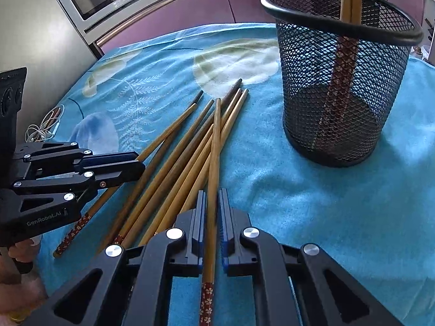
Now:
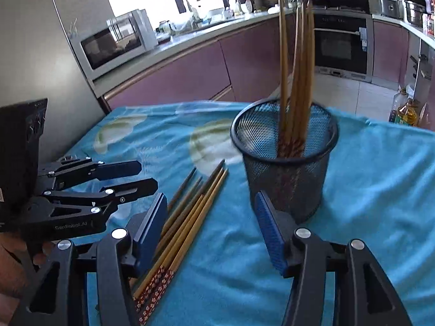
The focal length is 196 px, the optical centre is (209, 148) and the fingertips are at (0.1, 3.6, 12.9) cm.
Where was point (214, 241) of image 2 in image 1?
[235, 192]
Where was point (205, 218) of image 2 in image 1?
[219, 158]
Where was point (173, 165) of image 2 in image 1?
[173, 92]
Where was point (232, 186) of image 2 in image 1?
[256, 111]
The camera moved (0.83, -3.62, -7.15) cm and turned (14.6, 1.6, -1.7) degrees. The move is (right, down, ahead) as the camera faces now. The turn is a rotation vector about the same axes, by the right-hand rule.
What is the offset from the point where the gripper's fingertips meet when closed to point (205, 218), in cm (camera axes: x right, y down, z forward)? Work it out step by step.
Same point in image 1: (219, 158)
Lens distortion: small
With the camera's turn undone = (219, 158) rotated by (-14.6, -1.6, 1.7) degrees = (213, 210)
Disparity in x = 213 - 205 = 8 px, too small to triangulate
Depth ~ 21.5 cm
Right of the camera ~ -0.5 cm
Down from the camera ~ 8.1 cm
From the fingertips = (right, down, depth) - fingertips = (-0.5, 8.1, 21.5) - (0.1, 3.6, 12.9) = (-0.6, 4.5, 8.6) cm
Between the fingers? no
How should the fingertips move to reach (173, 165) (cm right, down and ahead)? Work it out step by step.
Same point in image 1: (173, 92)
Lens distortion: too large to triangulate
Depth ~ 30.1 cm
Right of the camera = (x - centre x) * depth / focal length = (173 - 209) * 30.1 / 196 = -5.5 cm
Down from the camera = (y - centre y) * depth / focal length = (165 - 148) * 30.1 / 196 = 2.6 cm
From the fingertips = (right, down, depth) - fingertips = (-5.5, 2.6, 30.1) - (0.1, 3.6, 12.9) = (-5.6, -1.0, 17.2) cm
Between the fingers? no
